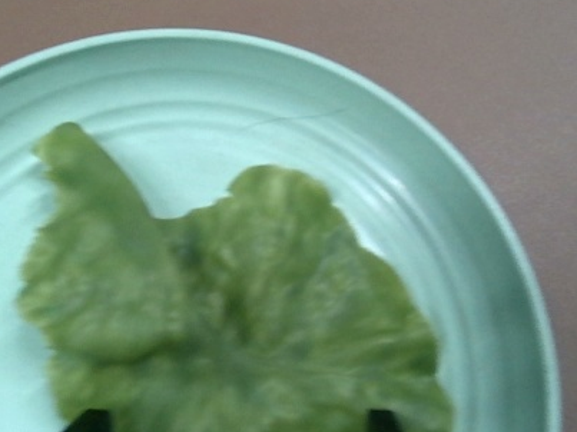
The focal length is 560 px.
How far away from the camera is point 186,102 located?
0.196 m

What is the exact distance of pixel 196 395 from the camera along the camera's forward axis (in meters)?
0.154

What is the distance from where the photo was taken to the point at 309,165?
19.4 centimetres

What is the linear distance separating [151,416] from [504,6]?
0.214 metres

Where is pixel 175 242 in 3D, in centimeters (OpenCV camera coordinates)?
(-3.6, 0.8, 17.4)

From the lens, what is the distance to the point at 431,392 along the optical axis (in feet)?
0.533

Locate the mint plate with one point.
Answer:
[461,215]

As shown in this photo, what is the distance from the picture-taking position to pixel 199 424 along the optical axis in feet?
0.492

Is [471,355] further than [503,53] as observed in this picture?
No

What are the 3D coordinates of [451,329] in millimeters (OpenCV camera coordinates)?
(53, 37, 181)

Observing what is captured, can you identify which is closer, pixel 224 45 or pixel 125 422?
pixel 125 422

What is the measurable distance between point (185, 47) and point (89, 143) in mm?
50

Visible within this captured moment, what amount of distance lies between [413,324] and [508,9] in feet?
0.491

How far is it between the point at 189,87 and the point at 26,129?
0.186 feet

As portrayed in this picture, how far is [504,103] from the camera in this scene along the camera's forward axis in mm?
219

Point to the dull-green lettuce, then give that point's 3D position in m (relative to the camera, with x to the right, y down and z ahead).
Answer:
(241,346), at (-0.014, 0.039, 0.163)

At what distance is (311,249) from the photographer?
0.569 feet

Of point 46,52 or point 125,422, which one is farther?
point 46,52

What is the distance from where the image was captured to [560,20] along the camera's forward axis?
9.45 inches
